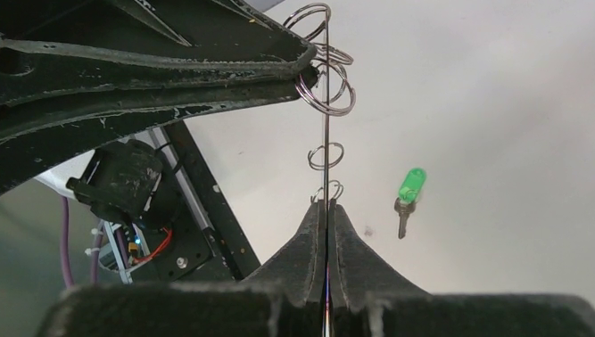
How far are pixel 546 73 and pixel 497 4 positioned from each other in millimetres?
147

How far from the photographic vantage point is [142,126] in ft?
0.433

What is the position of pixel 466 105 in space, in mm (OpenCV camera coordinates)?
(233, -86, 509)

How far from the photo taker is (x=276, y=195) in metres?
0.520

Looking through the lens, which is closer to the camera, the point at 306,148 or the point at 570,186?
the point at 570,186

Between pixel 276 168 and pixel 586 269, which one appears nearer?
pixel 586 269

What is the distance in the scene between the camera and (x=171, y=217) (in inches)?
20.46

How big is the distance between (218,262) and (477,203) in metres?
0.327

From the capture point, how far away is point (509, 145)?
47.0 centimetres

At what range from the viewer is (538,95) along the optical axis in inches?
19.26

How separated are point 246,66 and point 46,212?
1.992ft

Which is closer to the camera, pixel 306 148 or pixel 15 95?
pixel 15 95

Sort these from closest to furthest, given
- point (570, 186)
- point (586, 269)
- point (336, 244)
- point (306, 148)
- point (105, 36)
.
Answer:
point (336, 244), point (105, 36), point (586, 269), point (570, 186), point (306, 148)

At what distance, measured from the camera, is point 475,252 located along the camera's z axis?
0.425 metres

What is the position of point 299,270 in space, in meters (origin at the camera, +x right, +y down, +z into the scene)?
(0.001, 0.022, 0.084)

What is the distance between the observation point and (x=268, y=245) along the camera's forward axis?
49.1 centimetres

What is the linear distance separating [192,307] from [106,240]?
583mm

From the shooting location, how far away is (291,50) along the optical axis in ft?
0.385

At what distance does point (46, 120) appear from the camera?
12.4 centimetres

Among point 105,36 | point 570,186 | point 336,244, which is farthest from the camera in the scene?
point 570,186

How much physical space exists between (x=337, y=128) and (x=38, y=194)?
46.6 cm

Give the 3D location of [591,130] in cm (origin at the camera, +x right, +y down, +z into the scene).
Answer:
(37.2, -4.8, 45.2)

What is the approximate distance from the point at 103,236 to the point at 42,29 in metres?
0.489
